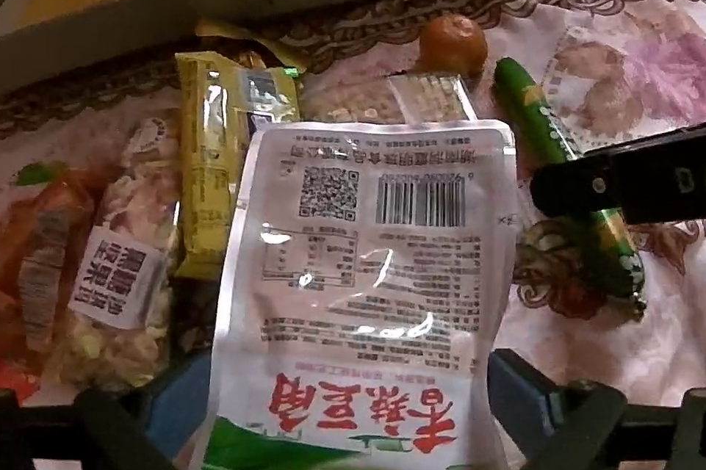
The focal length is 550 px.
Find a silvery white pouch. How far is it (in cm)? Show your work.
Location: (366, 247)
Endpoints: (217, 309), (498, 324)
Apparent size = √((498 - 217)² + (324 - 309)²) = 281 px
True size ≈ 8.5 cm
Depth = focal length · true size / apparent size = 550 · 8.5 / 281 = 16.6 cm
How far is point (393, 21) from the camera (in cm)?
28.1
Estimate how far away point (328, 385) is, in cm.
14.7
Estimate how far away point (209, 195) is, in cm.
18.5
